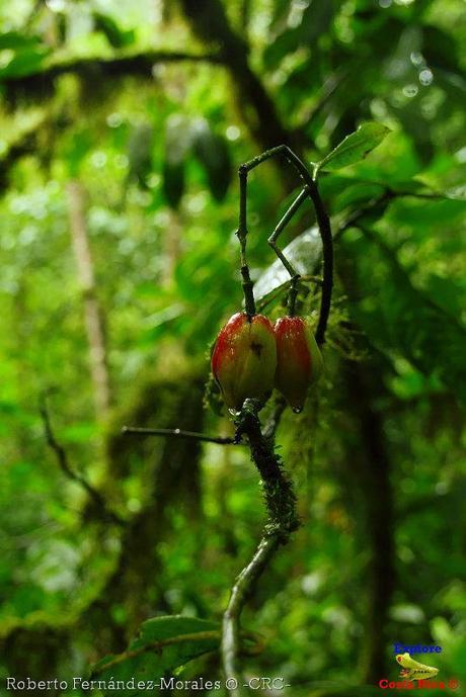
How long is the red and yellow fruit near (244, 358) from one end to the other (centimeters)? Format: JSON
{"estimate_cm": 3.0}

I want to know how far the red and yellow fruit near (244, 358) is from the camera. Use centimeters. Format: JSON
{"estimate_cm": 30.1}

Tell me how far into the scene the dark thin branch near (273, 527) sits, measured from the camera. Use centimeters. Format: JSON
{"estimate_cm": 30.9}

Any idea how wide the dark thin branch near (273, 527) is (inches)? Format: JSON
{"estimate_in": 0.4}

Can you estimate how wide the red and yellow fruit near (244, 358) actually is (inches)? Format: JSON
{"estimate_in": 0.8}

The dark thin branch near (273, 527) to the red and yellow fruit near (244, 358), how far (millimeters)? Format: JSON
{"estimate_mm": 57}

